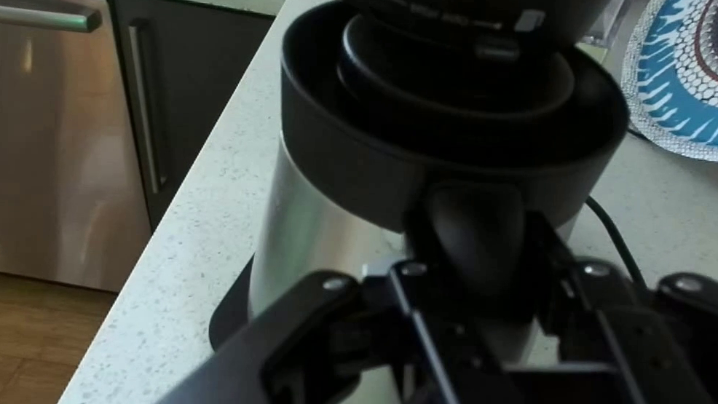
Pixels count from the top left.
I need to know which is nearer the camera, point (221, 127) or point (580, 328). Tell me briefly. Point (580, 328).
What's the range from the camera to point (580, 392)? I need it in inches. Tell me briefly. Around 3.5 in.
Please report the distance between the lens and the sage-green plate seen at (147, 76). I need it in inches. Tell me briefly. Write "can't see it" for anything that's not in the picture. can't see it
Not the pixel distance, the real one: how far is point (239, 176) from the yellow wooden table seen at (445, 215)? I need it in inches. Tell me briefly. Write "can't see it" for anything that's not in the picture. can't see it
